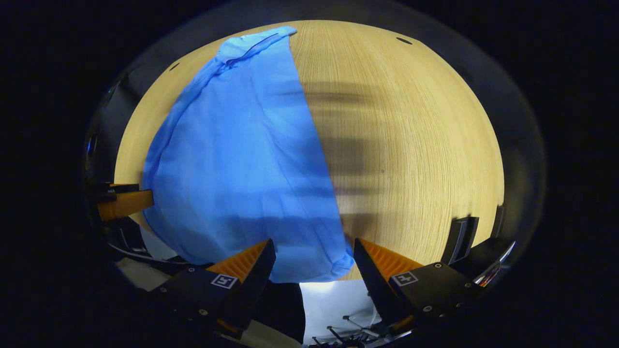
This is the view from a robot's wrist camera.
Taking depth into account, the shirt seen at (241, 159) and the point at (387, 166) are 16.6 cm apart.
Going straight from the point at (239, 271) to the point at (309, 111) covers 19.9 cm.
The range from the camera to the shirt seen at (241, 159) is 16.5 cm.
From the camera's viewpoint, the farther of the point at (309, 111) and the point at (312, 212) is the point at (309, 111).
